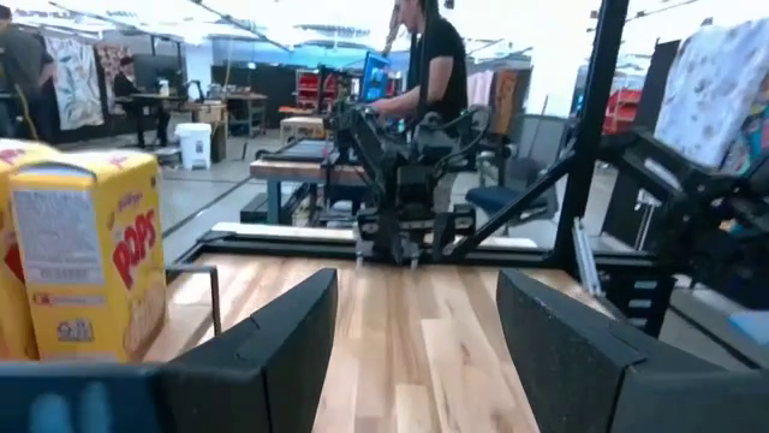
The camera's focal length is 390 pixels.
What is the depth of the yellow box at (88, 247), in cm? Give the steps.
Actual size ≈ 11.3 cm
Opposite edges: (83, 152), (94, 356)
Size in pixels = sqrt((94 - 83)^2 + (356 - 152)^2) = 204 px
Depth = focal length * actual size / size in pixels = 390 * 11.3 / 204 = 21.6 cm
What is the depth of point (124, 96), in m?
5.147
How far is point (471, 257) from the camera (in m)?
0.793
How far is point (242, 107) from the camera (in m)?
5.638
